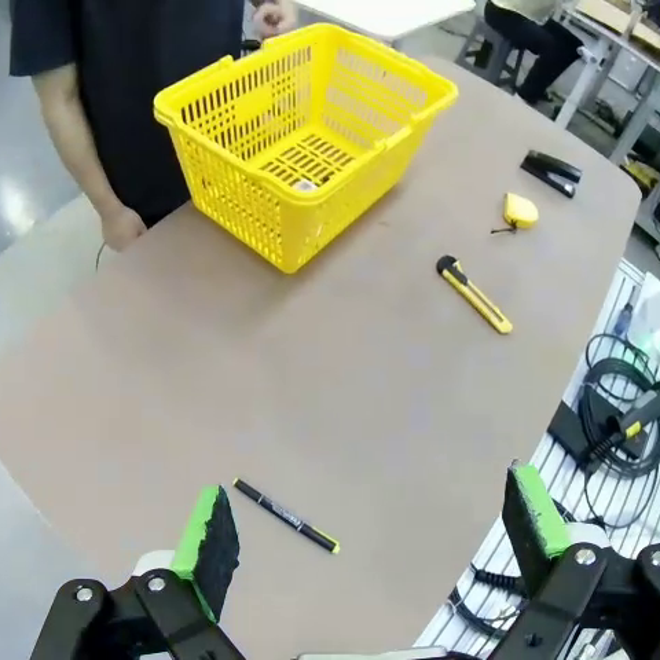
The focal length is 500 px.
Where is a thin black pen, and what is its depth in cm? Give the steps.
Pixel: (285, 517)
Edge pixels: (234, 482), (339, 551)
Apparent size = √((339 - 234)² + (551 - 482)²) = 126 px
True size ≈ 13.4 cm
Distance from the camera = focal length · true size / apparent size = 500 · 13.4 / 126 = 53.2 cm
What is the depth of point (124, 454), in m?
0.511
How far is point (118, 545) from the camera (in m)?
0.461
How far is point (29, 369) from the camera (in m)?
0.535
